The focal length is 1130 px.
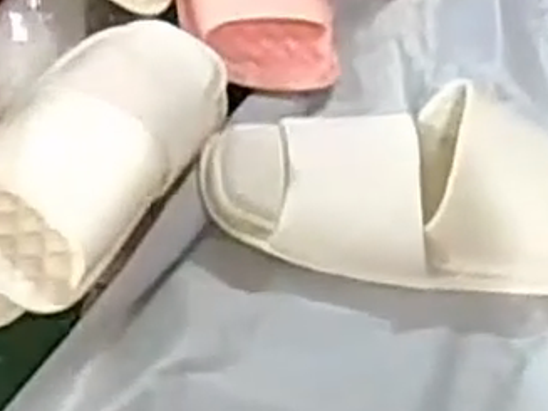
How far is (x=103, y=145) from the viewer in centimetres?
57.2

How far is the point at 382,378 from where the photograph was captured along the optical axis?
60.6 cm

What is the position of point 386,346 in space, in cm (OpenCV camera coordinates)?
(5.8, 7.4, 62.0)

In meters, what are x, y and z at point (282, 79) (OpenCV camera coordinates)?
(0.005, -0.082, 0.747)

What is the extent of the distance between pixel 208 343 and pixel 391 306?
10.5cm

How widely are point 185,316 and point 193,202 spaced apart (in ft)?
0.230

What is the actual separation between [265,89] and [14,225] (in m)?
0.223

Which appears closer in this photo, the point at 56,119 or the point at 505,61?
the point at 56,119

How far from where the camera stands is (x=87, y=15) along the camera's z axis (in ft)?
2.355

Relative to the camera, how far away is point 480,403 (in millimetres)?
605

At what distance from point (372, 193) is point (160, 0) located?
0.208m

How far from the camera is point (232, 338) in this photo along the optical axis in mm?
605

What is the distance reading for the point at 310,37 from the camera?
771 mm

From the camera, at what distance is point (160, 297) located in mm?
611

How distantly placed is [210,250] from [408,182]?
0.382 ft

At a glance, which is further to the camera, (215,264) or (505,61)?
(505,61)

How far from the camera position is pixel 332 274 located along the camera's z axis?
0.641 m

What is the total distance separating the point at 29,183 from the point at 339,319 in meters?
0.185

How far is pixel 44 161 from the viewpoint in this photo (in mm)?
562

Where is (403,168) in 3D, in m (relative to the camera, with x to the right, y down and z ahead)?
(0.071, -0.021, 0.654)
